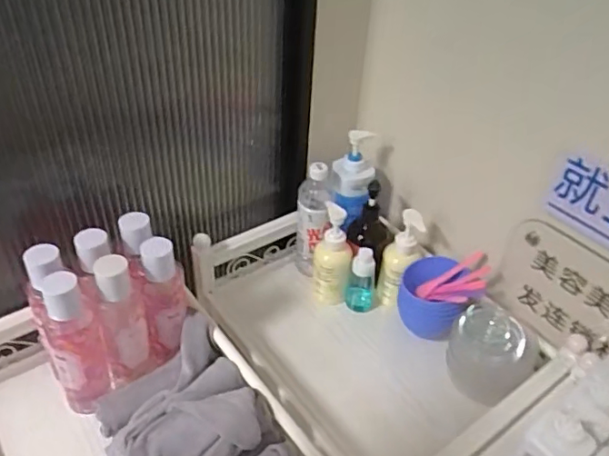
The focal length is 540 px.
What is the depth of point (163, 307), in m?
0.735
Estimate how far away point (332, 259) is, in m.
0.866
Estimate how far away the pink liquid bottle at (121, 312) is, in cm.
73.5
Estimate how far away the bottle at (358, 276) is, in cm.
89.5
